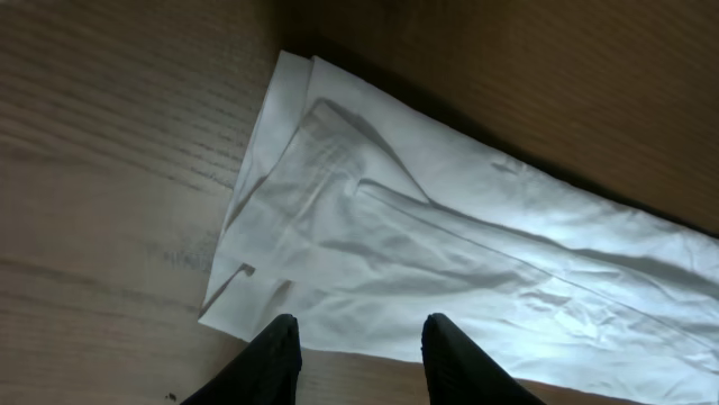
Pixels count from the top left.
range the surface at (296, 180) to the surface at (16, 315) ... 17.0 centimeters
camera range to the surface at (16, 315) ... 19.2 centimeters
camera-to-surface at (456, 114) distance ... 19.1 centimeters
